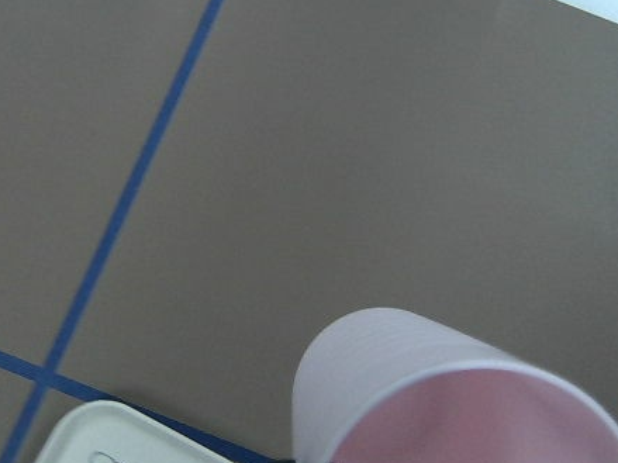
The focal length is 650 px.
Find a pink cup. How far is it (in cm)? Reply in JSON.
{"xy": [404, 370], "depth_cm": 15.5}
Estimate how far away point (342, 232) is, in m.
0.477
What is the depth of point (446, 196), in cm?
48.6
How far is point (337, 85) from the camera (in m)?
0.498
